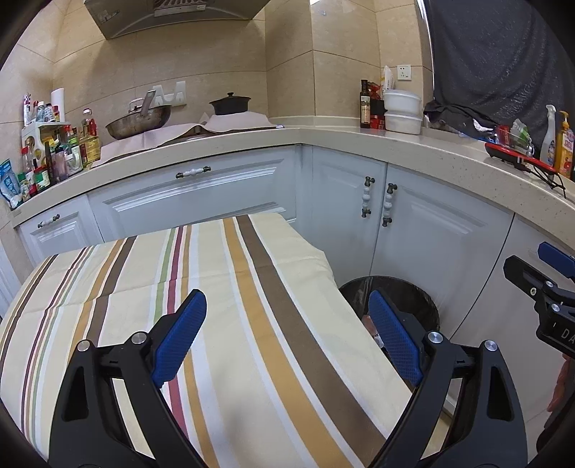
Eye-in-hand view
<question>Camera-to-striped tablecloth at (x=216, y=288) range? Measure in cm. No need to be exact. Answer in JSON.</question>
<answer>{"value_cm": 30}</answer>
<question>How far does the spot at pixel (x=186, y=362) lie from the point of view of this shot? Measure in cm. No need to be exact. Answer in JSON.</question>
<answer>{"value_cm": 19}</answer>
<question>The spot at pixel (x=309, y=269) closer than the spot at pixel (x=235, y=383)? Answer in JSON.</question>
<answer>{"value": false}</answer>
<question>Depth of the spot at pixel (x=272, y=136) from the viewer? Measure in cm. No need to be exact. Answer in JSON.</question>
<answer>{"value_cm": 72}</answer>
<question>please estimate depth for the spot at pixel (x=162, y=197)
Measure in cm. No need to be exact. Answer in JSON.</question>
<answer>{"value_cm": 64}</answer>
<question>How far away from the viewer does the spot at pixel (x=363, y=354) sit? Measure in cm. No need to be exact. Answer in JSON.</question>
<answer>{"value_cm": 20}</answer>
